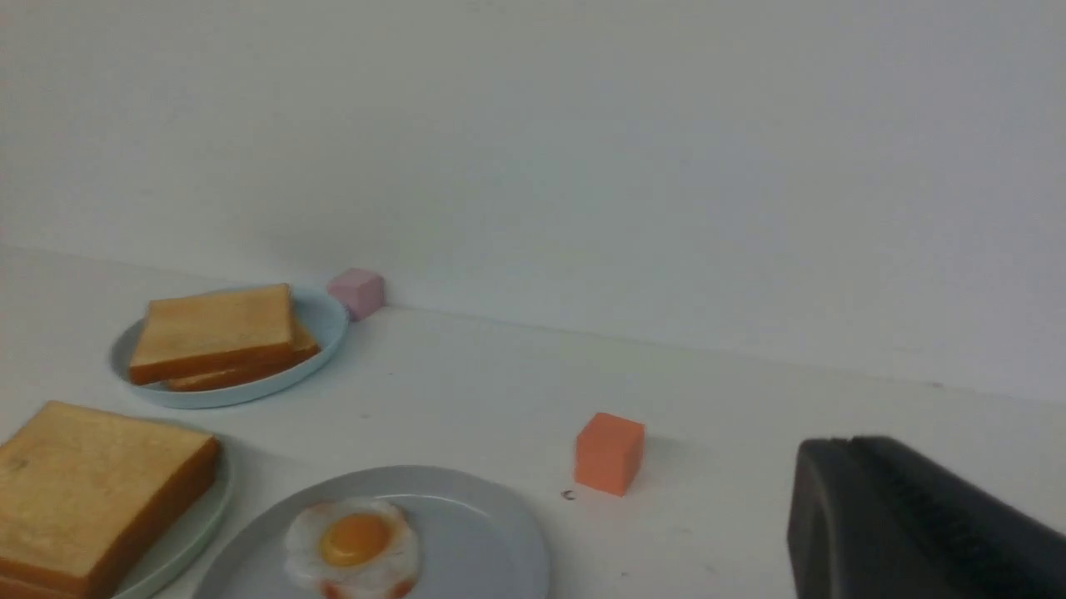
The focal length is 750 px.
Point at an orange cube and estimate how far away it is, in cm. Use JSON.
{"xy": [609, 452], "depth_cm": 47.7}
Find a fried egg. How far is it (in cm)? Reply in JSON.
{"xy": [350, 537], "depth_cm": 44.5}
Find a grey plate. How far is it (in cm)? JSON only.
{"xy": [471, 521], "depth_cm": 46.6}
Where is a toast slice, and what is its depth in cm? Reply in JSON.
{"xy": [216, 331], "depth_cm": 61.8}
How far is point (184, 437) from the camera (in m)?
0.482
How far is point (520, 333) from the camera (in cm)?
68.5
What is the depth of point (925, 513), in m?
0.087
